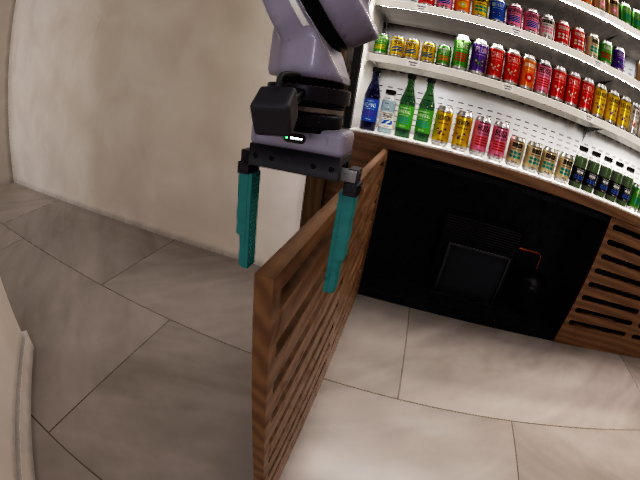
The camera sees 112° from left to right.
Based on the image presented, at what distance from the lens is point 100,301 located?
1.060 metres

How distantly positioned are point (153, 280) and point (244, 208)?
1.166m

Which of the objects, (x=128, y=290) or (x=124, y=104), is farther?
(x=124, y=104)

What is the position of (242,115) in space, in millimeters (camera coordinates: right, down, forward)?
(-319, -513, 1251)

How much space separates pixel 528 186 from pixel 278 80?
1.140 metres

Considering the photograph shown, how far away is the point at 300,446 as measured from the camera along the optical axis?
714 millimetres

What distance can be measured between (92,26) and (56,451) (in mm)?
2043

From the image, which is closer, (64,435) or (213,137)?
(64,435)

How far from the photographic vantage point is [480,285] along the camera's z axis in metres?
1.343

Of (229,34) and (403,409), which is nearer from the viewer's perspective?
(403,409)

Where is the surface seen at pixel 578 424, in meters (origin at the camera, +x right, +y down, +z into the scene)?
(0.912, 0.651, 0.761)

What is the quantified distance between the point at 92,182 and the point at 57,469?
171.4cm

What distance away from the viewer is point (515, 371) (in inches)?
40.30

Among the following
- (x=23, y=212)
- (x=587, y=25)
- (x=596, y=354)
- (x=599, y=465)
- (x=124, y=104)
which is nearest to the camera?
(x=599, y=465)

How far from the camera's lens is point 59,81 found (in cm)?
148.8

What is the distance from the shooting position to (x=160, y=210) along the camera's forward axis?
61.76 inches

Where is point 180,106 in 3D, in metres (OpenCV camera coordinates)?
(-0.639, -0.611, 1.315)

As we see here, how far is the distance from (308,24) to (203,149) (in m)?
1.298

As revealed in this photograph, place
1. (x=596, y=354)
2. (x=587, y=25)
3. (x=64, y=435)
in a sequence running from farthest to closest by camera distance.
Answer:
(x=596, y=354)
(x=587, y=25)
(x=64, y=435)

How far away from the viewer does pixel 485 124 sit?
41.54 inches

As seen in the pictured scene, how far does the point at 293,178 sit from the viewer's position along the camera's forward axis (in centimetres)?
129.1

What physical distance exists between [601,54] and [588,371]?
1.353 meters

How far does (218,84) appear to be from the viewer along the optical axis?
1.227 m
